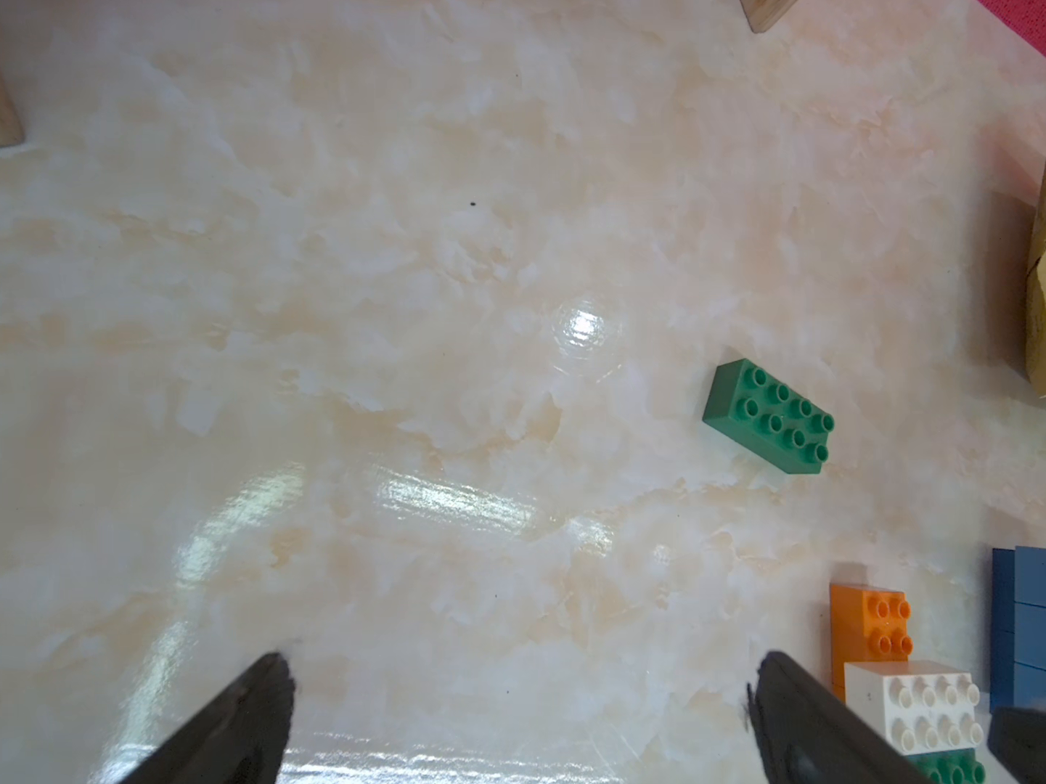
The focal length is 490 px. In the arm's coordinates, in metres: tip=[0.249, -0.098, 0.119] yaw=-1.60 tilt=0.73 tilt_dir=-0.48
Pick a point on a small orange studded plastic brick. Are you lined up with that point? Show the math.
Small orange studded plastic brick: pixel (872, 612)
Where the gripper would land if lowered vertically: (430, 580)
Offset right in the picture: about 0.221 m
Offset up in the picture: about -0.025 m
Picture right, in the arm's axes = (cos(yaw), sin(yaw)) = (cos(-1.60), sin(-1.60)) = (-0.029, -1.000)
Picture up, in the arm's axes = (-sin(yaw), cos(yaw)) = (1.000, -0.029)
Move = offset right * picture right + offset up * picture up = 0.221 * (-0.029, -1.000) + (-0.025) * (1.000, -0.029) = (-0.031, -0.220) m
New position = tip + move = (0.249, -0.098) + (-0.031, -0.220) = (0.218, -0.318) m
Distance to move = sqrt((-0.031)^2 + (-0.220)^2) = 0.222 m
Lined up (within 0.02 m)? 0.222 >= 0.02, so no
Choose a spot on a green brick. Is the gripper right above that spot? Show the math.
Green brick: pixel (761, 415)
Where the gripper would land if lowered vertically: (430, 580)
Offset right in the picture: about 0.160 m
Offset up in the picture: about 0.068 m
Picture right, in the arm's axes = (cos(yaw), sin(yaw)) = (cos(-1.60), sin(-1.60)) = (-0.029, -1.000)
Picture up, in the arm's axes = (-sin(yaw), cos(yaw)) = (1.000, -0.029)
Move = offset right * picture right + offset up * picture up = 0.160 * (-0.029, -1.000) + 0.068 * (1.000, -0.029) = (0.063, -0.162) m
New position = tip + move = (0.249, -0.098) + (0.063, -0.162) = (0.312, -0.260) m
Distance to move = sqrt(0.063^2 + (-0.162)^2) = 0.174 m
Lined up (within 0.02 m)? 0.174 >= 0.02, so no
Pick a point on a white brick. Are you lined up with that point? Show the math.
White brick: pixel (916, 700)
Where the gripper would land if lowered vertically: (430, 580)
Offset right in the picture: about 0.214 m
Offset up in the picture: about -0.055 m
Picture right, in the arm's axes = (cos(yaw), sin(yaw)) = (cos(-1.60), sin(-1.60)) = (-0.029, -1.000)
Picture up, in the arm's axes = (-sin(yaw), cos(yaw)) = (1.000, -0.029)
Move = offset right * picture right + offset up * picture up = 0.214 * (-0.029, -1.000) + (-0.055) * (1.000, -0.029) = (-0.061, -0.212) m
New position = tip + move = (0.249, -0.098) + (-0.061, -0.212) = (0.188, -0.310) m
Distance to move = sqrt((-0.061)^2 + (-0.212)^2) = 0.221 m
Lined up (within 0.02 m)? 0.221 >= 0.02, so no
